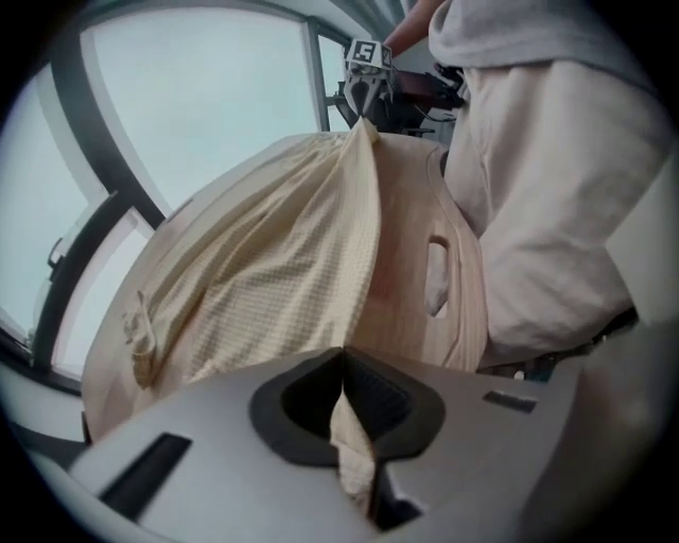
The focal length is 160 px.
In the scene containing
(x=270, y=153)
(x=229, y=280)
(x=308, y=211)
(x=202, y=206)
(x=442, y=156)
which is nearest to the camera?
(x=229, y=280)

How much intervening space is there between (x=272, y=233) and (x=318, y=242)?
73mm

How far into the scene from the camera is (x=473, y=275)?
0.167m

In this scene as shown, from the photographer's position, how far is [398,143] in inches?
17.66

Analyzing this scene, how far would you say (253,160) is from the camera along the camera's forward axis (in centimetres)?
48.8

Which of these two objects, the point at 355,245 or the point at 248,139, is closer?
the point at 355,245

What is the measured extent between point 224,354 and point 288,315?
8.4cm

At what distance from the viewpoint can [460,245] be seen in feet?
0.633

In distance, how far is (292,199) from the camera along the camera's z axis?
0.804 feet

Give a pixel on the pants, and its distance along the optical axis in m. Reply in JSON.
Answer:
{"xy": [276, 264], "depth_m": 0.189}

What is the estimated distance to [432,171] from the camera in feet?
1.052

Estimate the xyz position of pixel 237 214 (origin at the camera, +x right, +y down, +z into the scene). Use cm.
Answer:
(-19.7, -10.6, 26.4)

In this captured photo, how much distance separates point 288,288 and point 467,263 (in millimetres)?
227

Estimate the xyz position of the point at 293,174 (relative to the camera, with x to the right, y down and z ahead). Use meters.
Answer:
(-0.103, -0.211, 0.312)

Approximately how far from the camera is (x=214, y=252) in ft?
0.669

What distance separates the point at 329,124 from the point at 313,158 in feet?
5.330

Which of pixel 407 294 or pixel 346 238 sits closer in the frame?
pixel 407 294

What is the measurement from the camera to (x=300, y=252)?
197 mm
